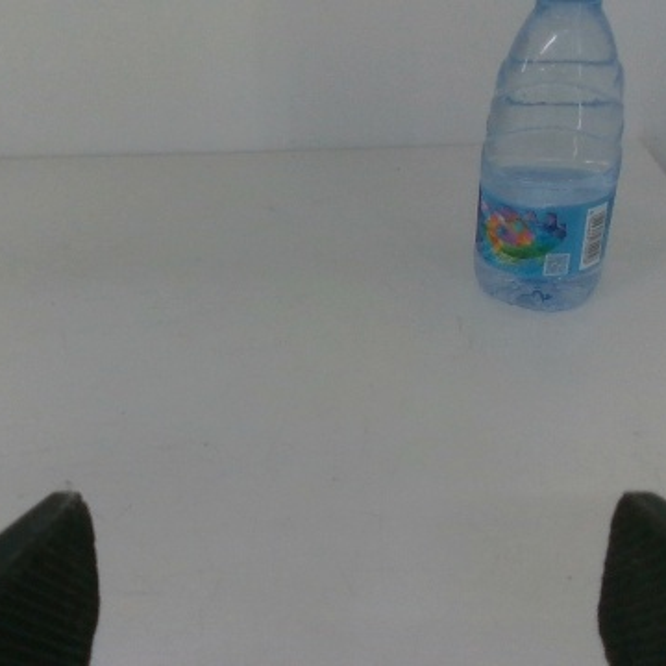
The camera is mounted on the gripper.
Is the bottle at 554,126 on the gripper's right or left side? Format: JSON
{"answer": "right"}
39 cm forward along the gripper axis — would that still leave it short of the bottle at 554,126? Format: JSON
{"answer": false}
